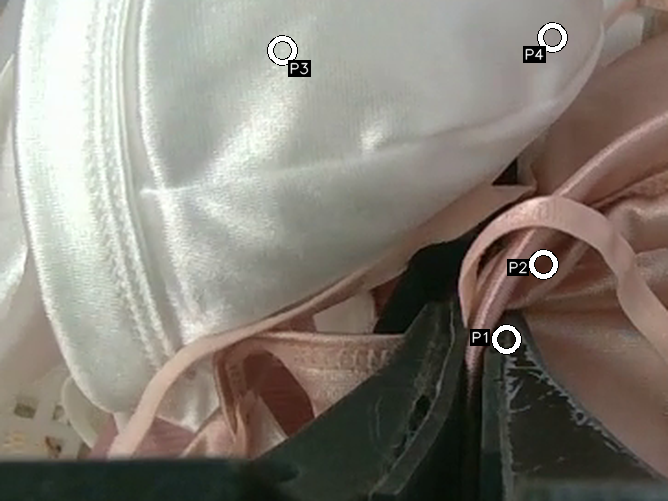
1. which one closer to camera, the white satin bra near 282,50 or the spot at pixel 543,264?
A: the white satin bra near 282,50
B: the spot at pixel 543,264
A
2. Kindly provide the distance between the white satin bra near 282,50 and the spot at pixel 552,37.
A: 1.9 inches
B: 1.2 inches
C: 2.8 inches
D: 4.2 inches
A
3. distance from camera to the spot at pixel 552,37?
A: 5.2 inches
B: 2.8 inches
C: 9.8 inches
A
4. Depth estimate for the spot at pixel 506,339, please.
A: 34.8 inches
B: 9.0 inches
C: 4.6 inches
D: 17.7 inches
C
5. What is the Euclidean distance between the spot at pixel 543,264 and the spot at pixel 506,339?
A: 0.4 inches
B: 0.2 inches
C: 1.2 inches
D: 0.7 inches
C
